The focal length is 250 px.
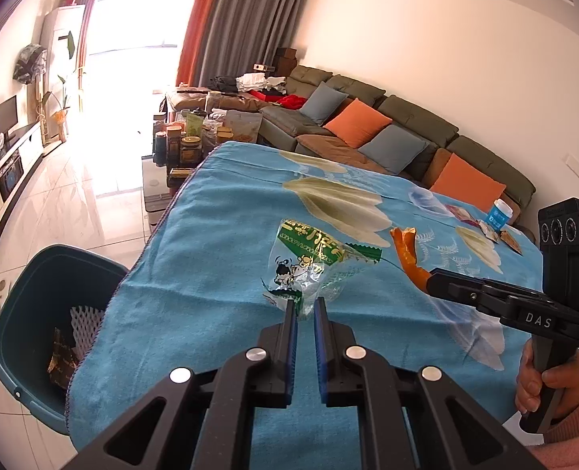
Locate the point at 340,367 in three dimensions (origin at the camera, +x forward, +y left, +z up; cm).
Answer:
(7.3, -1.7, -4.5)

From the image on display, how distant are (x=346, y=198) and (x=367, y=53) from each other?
2.577m

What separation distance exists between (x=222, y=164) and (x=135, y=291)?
232 millimetres

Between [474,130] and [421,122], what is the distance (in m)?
0.430

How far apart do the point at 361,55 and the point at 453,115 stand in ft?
4.183

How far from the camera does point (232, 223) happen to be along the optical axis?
0.248 metres

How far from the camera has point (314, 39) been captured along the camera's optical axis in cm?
255.5

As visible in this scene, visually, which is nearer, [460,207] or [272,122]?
[460,207]

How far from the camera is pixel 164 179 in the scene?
884 mm

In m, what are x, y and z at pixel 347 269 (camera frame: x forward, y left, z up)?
(0.138, -0.033, -0.020)

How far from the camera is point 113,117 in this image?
2419 millimetres

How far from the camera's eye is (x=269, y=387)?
0.214 ft

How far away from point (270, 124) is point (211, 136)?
1155mm

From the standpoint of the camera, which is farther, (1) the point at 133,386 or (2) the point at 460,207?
(2) the point at 460,207

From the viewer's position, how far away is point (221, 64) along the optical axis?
109.46 inches

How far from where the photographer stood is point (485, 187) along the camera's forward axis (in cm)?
110.7

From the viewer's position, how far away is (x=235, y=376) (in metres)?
0.066

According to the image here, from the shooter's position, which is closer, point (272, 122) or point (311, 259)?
point (311, 259)

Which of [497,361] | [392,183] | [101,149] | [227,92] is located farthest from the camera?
[227,92]

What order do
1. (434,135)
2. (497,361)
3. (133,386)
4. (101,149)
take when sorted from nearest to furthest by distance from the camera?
(133,386) < (497,361) < (434,135) < (101,149)

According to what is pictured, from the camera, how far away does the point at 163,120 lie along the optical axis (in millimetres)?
1078

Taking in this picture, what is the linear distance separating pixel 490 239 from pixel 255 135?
3.413ft

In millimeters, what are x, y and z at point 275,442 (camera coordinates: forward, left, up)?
(107, 11, -122)
